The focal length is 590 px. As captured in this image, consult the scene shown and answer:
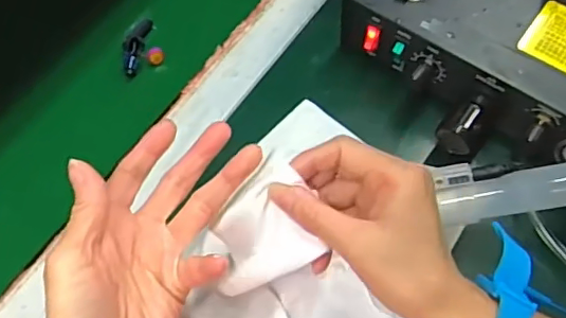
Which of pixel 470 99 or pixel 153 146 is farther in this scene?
pixel 470 99

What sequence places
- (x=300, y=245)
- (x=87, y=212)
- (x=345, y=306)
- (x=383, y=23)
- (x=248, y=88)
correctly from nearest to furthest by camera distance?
(x=87, y=212)
(x=300, y=245)
(x=345, y=306)
(x=383, y=23)
(x=248, y=88)

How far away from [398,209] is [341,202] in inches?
1.80

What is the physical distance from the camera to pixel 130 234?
30.7cm

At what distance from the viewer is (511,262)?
30.7cm

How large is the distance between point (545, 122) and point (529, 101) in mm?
17

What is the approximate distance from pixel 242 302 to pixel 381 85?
189 millimetres

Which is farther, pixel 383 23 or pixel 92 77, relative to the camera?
pixel 92 77

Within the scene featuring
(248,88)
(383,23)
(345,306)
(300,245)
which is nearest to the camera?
(300,245)

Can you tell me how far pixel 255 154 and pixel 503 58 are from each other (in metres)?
0.186

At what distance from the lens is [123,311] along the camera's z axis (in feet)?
0.922

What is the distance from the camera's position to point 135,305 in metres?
0.288

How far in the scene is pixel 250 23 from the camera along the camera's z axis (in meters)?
0.481

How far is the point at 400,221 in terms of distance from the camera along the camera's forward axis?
0.286m

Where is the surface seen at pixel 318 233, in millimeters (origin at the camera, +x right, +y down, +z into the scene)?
(18, 38, 299)

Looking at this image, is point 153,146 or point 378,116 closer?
point 153,146

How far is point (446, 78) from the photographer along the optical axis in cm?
40.9

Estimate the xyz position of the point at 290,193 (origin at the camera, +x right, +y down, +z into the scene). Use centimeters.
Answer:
(0.4, 1.8, 30.3)

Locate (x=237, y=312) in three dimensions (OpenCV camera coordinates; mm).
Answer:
(-28, 96, 370)

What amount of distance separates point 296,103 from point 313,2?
0.099 m

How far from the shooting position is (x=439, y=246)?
0.285 metres

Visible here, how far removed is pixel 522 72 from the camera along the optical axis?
0.375 meters

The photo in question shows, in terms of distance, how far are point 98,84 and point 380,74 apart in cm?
21.9
